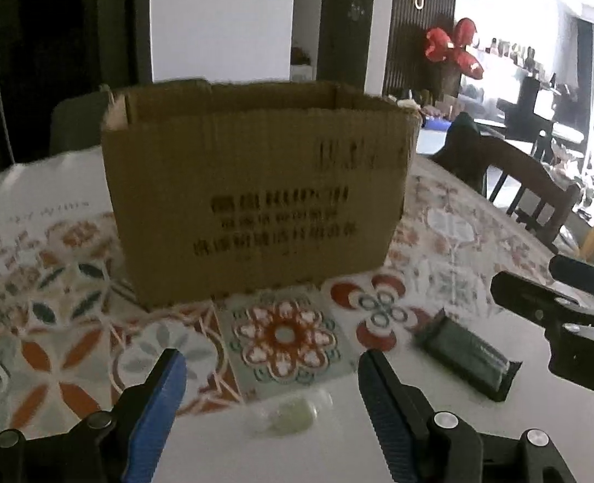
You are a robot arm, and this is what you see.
closest to lens, the open cardboard box at (253, 186) or the surface at (318, 221):
the open cardboard box at (253, 186)
range to the patterned tablecloth at (1, 324):
0.21 m
the surface at (529, 102) observed depth:
2.80 m
more distant of the surface at (295, 221) / the surface at (173, 170):
the surface at (295, 221)
the surface at (136, 118) to the surface at (19, 376) depth separation:
0.11 m
range the surface at (19, 376) to the open cardboard box at (253, 186):
0.23 m
